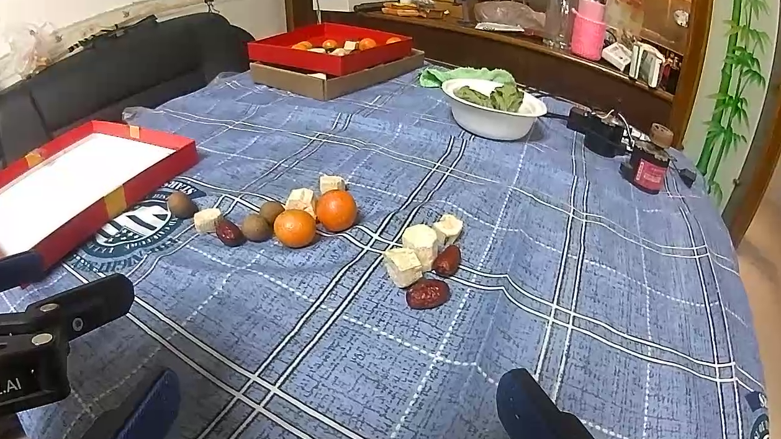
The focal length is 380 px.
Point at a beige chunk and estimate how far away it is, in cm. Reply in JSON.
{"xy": [403, 265], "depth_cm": 25.4}
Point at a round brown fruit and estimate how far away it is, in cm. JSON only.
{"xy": [272, 209], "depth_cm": 31.6}
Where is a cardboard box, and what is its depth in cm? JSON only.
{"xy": [310, 85], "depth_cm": 56.9}
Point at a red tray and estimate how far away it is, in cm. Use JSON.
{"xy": [275, 49], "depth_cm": 60.2}
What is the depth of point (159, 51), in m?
1.138
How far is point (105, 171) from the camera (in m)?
0.413
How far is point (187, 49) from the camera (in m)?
1.197
